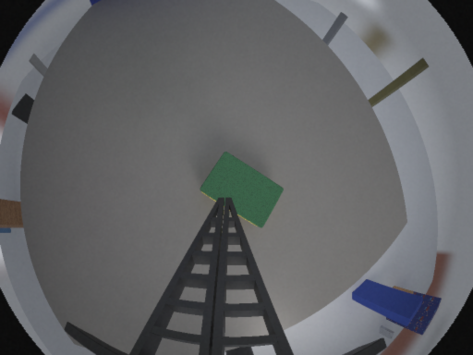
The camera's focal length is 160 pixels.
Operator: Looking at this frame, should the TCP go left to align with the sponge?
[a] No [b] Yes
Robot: a
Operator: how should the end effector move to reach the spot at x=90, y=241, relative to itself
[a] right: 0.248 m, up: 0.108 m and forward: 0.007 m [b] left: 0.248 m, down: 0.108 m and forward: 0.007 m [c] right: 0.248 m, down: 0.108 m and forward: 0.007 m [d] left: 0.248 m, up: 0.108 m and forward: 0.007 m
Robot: b
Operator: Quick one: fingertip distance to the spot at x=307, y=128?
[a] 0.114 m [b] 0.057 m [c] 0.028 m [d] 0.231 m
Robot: d
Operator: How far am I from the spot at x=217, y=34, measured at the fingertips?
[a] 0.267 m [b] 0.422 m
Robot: b
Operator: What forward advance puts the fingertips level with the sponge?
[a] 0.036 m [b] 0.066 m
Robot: b
